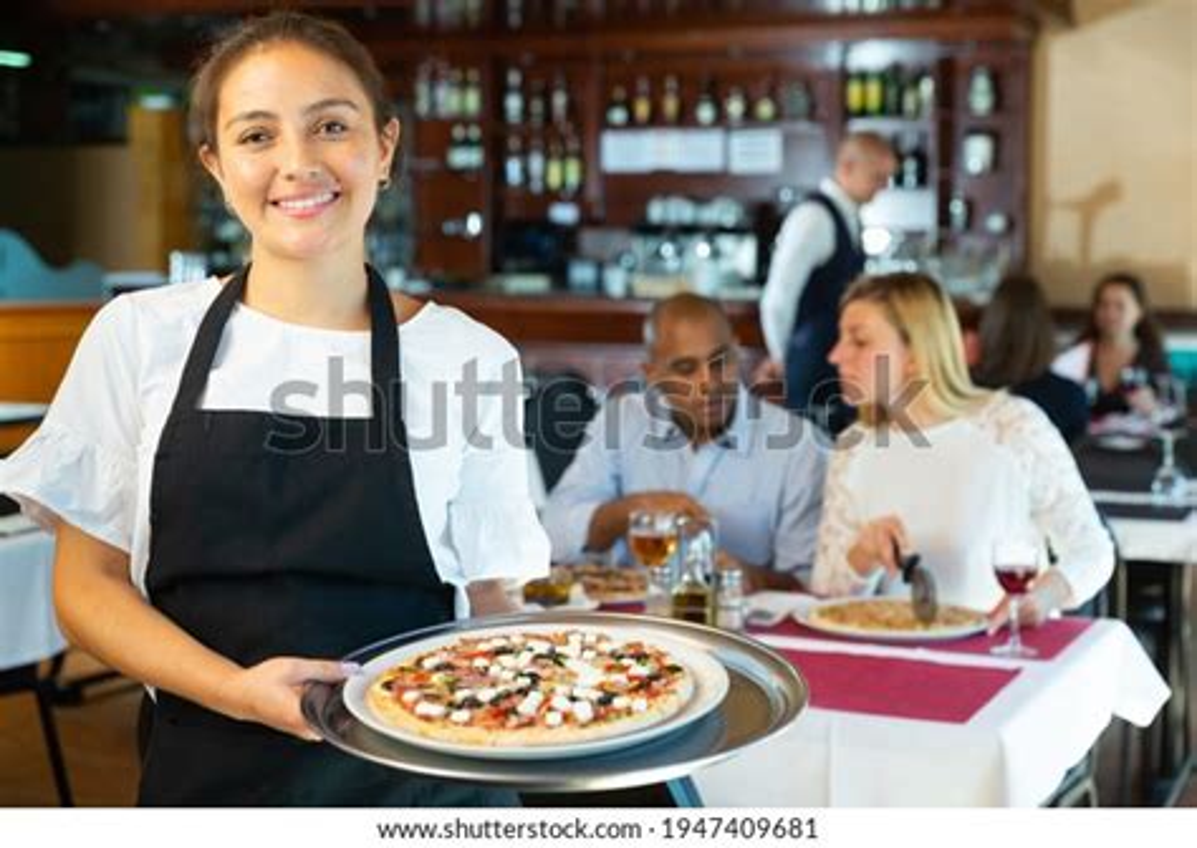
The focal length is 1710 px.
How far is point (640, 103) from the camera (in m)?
8.281
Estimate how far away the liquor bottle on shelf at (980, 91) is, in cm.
769.9
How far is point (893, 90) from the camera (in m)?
7.777
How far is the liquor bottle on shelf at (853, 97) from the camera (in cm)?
786.1
